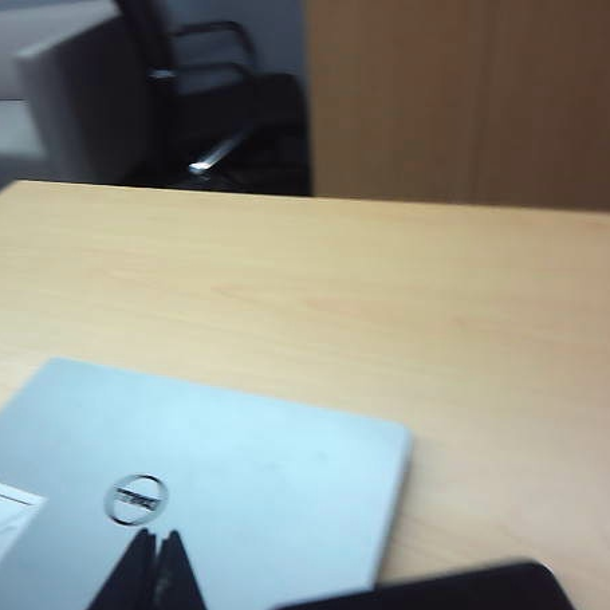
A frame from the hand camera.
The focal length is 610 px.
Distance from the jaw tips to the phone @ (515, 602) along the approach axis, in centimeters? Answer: around 14.2 centimeters
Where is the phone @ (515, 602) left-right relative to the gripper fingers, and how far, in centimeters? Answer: right 16.6 centimeters
